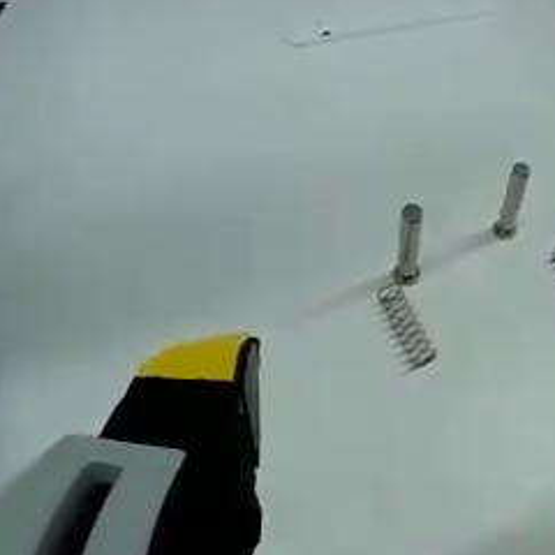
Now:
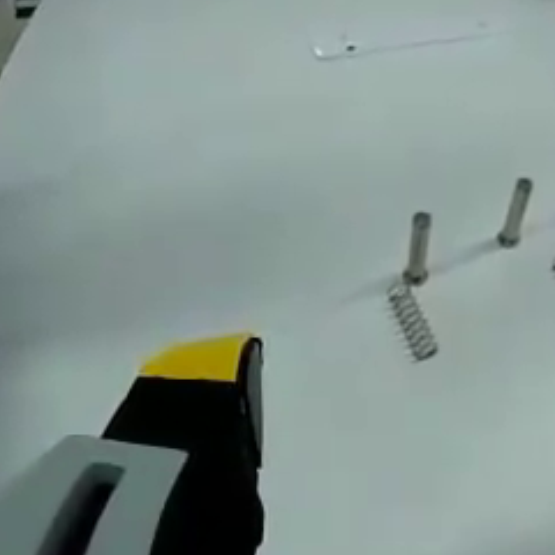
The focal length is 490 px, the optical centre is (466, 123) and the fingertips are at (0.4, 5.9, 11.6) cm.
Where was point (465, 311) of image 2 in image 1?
[462, 309]
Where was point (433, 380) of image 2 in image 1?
[429, 384]
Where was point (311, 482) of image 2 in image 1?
[307, 489]
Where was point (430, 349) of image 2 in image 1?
[427, 355]
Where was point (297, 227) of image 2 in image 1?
[277, 225]
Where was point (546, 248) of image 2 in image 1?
[544, 238]
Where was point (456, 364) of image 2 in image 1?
[453, 366]
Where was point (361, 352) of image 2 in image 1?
[355, 357]
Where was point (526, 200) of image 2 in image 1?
[523, 186]
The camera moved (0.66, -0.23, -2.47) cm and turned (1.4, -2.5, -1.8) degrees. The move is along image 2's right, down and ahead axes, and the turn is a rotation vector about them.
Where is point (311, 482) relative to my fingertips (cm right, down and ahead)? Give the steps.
Same point in image 1: (307, 489)
Lens distortion: too large to triangulate
Depth ~ 19.4 cm
Right of the camera ~ -8.1 cm
Down from the camera ~ 18.5 cm
From the fingertips = (right, down, depth) - fingertips = (-8.1, 18.5, 19.4) - (0.4, 5.9, 11.6) = (-8.5, 12.6, 7.8) cm
Between the fingers? no
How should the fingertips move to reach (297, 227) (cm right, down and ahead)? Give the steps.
Same point in image 1: (277, 225)
Lens distortion: too large to triangulate
Depth ~ 34.6 cm
Right of the camera ~ -12.7 cm
Down from the camera ~ 7.8 cm
From the fingertips = (right, down, depth) - fingertips = (-12.7, 7.8, 34.6) - (0.4, 5.9, 11.6) = (-13.1, 1.9, 23.0) cm
Between the fingers? no
